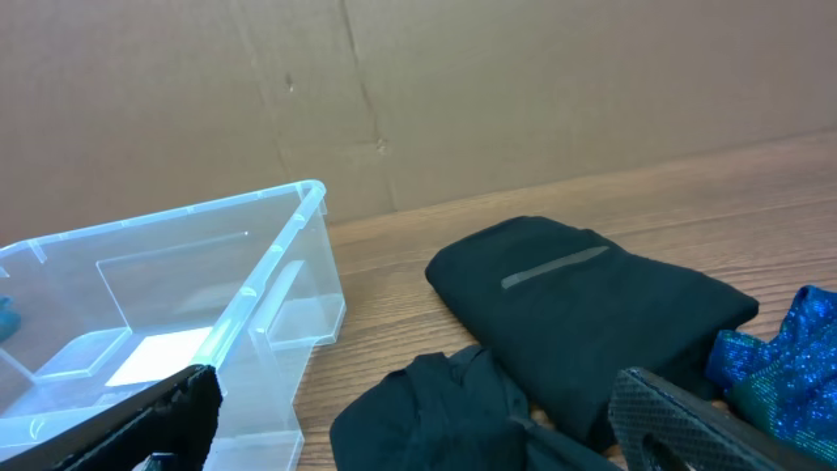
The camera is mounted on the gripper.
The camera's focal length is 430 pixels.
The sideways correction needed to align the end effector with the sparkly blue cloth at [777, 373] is 19.0 cm right.
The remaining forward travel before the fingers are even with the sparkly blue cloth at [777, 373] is 10.0 cm.
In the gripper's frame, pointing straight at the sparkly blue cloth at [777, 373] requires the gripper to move down.
